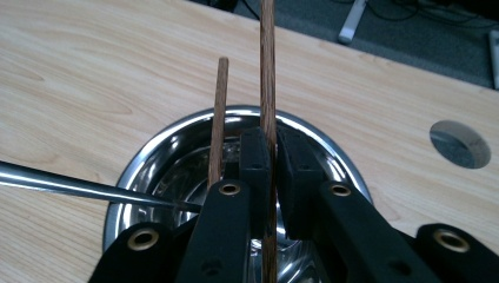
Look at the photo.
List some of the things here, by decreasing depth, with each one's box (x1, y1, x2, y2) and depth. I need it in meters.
1. shiny metal bowl: [104, 106, 371, 282], 0.160 m
2. silver metal utensil: [0, 162, 201, 213], 0.108 m

